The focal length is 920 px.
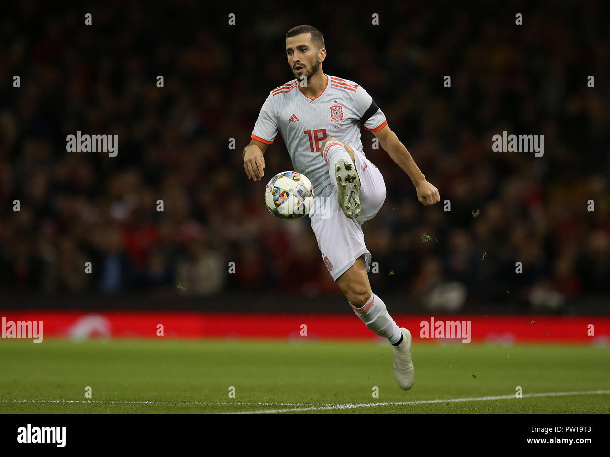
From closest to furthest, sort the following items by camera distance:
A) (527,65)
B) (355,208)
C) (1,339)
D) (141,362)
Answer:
1. (355,208)
2. (141,362)
3. (1,339)
4. (527,65)

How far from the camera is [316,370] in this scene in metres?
10.5

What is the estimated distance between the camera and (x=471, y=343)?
1396cm

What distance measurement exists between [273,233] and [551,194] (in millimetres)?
4801

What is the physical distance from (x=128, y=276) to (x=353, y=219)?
7.82m

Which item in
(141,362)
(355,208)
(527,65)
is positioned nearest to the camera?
(355,208)

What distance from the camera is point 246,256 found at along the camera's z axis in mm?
14554

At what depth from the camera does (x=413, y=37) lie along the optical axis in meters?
17.2

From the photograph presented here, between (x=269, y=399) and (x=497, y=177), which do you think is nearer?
(x=269, y=399)

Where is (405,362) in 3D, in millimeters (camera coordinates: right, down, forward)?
(856, 1139, 7829)

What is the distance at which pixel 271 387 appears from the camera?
28.9ft

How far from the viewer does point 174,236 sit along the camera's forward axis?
1464 centimetres

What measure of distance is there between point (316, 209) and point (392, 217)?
7.02 meters

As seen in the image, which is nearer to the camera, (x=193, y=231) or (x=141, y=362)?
(x=141, y=362)

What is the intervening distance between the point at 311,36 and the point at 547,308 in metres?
7.88

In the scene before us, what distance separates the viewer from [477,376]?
394 inches

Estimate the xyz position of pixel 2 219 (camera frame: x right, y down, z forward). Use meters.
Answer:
(-4.95, -0.14, 15.04)

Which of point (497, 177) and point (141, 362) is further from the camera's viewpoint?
point (497, 177)

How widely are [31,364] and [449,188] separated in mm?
7108

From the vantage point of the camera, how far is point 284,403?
754 centimetres

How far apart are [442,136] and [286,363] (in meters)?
6.04

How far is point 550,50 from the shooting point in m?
17.0

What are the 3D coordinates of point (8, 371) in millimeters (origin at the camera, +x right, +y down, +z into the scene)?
(-3228, 1554, 9997)
